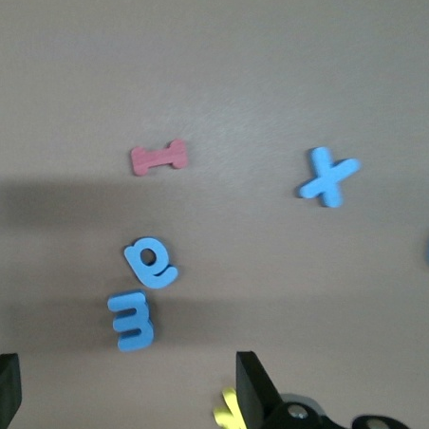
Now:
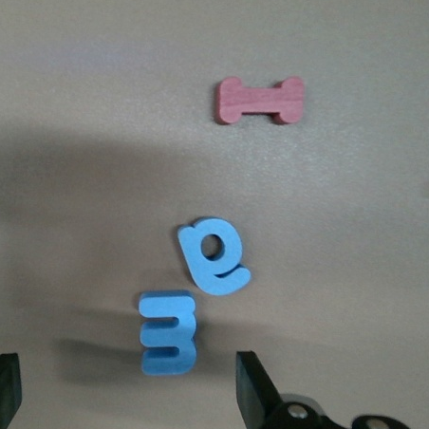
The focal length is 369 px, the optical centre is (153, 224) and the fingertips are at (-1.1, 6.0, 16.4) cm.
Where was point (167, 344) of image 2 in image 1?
[132, 327]
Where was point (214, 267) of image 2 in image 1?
[152, 269]
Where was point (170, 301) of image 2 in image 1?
[128, 297]
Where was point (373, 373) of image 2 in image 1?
[282, 323]
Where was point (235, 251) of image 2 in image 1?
[164, 257]
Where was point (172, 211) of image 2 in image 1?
[116, 236]
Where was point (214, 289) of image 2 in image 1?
[155, 284]
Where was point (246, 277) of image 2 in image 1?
[175, 273]
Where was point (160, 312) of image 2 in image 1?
[123, 306]
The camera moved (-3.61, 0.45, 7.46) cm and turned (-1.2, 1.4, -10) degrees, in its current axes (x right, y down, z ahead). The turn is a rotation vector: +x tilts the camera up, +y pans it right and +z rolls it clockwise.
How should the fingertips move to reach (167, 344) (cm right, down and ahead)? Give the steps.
Match in image 1: (132, 327)
Lens distortion: small
Corrected for the turn = (132, 327) rotated by (1.2, -1.4, 10) degrees = (106, 313)
Disparity in x = 106 − 167 = -61 px
Pixels from centre = 106 − 153 = -47 px
Depth = (focal length × move right − pixels from centre × move ahead) ÷ disparity = (369 × (-3.61) − (-47) × 7.46) ÷ (-61) = (-1332.09 − (-350.62)) ÷ (-61) = -981.47 ÷ (-61) = 16.1 cm
Right of the camera = (x − centre x) × depth ÷ focal length = (167 − 153) × 16.1 ÷ 369 = 0.6 cm
Down from the camera = (y − centre y) × depth ÷ focal length = (344 − 224) × 16.1 ÷ 369 = 5.2 cm
Offset = (right, down, depth) − fingertips = (0.6, 5.2, 16.1) − (-1.1, 6.0, 16.4) = (1.7, -0.8, -0.3) cm
Would closing now pinch that exact spot? yes
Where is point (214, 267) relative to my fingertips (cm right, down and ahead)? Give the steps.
Match in image 1: (152, 269)
Lens distortion: small
Corrected for the turn = (152, 269) rotated by (1.2, -1.4, 10) degrees = (136, 260)
Disparity in x = 136 − 214 = -78 px
Pixels from centre = 136 − 153 = -17 px
Depth = (focal length × move right − pixels from centre × move ahead) ÷ disparity = (369 × (-3.61) − (-17) × 7.46) ÷ (-78) = (-1332.09 − (-126.82)) ÷ (-78) = -1205.27 ÷ (-78) = 15.5 cm
Right of the camera = (x − centre x) × depth ÷ focal length = (214 − 153) × 15.5 ÷ 369 = 2.6 cm
Down from the camera = (y − centre y) × depth ÷ focal length = (267 − 224) × 15.5 ÷ 369 = 1.8 cm
Offset = (right, down, depth) − fingertips = (2.6, 1.8, 15.5) − (-1.1, 6.0, 16.4) = (3.7, -4.2, -0.9) cm
Would closing now pinch that exact spot? no
